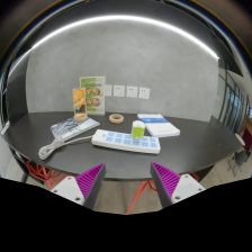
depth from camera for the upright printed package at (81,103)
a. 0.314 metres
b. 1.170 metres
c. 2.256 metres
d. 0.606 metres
d.
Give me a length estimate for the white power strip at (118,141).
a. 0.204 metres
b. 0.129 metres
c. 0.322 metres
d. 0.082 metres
c.
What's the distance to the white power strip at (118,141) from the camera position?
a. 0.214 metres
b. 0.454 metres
b.
